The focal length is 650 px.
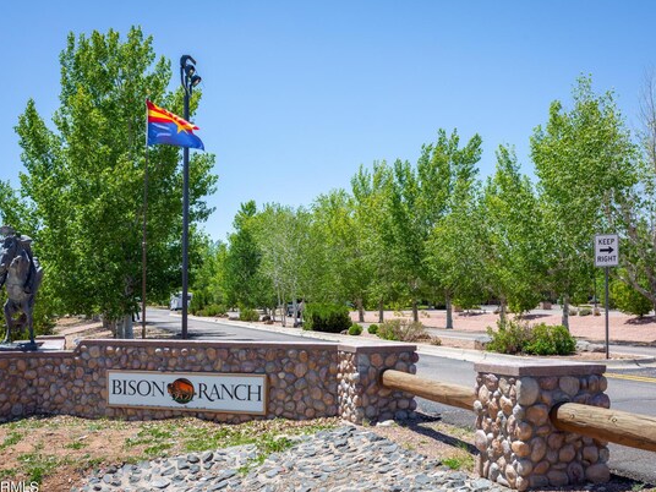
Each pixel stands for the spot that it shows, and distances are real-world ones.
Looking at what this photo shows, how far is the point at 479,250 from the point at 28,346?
81.0 ft

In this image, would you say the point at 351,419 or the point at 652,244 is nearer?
the point at 351,419

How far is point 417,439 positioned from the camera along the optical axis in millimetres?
9006

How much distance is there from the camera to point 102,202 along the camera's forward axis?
76.4 ft

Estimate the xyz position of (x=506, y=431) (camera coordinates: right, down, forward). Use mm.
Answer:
(1896, 1975, 6837)

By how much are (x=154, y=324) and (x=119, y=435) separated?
114 ft

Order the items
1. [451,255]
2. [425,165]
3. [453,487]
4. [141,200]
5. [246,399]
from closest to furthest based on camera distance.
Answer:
[453,487] → [246,399] → [141,200] → [451,255] → [425,165]

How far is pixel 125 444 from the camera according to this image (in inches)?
420

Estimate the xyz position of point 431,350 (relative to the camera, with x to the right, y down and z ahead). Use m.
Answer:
(3.63, 3.67, 22.60)

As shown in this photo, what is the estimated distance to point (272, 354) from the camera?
38.5 ft

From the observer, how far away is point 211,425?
11610 millimetres

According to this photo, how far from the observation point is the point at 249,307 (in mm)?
53685

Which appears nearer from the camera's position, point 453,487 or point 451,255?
point 453,487

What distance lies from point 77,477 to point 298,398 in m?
3.73

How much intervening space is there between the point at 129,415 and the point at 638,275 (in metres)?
23.9

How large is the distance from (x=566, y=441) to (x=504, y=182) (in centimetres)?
2885

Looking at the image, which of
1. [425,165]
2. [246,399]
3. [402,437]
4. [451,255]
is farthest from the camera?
[425,165]

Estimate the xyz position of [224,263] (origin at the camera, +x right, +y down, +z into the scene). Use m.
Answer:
(-8.96, 1.54, 56.33)

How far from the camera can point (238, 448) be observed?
9905 millimetres

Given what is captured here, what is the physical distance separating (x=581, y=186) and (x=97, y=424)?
67.6 ft

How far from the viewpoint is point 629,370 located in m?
17.4

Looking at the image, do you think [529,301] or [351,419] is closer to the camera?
[351,419]

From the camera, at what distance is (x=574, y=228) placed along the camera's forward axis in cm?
2564
